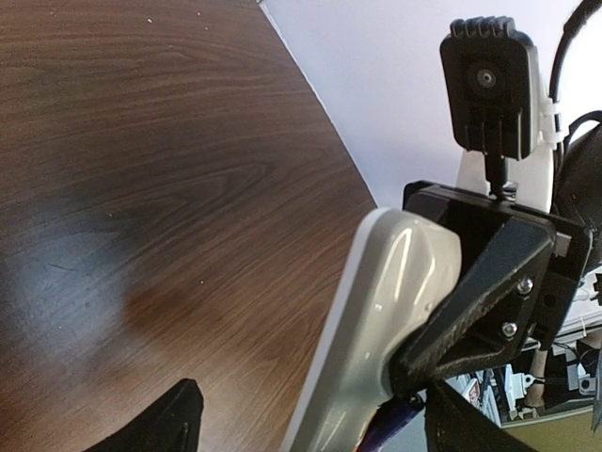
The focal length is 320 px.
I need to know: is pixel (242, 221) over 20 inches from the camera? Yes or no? no
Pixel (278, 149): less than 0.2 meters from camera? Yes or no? no
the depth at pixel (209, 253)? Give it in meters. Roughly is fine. The camera is 0.30 meters from pixel (209, 253).
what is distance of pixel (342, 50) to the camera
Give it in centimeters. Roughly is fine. Around 60 centimeters.
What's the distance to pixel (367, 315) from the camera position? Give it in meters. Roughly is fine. It's 0.08 meters away.
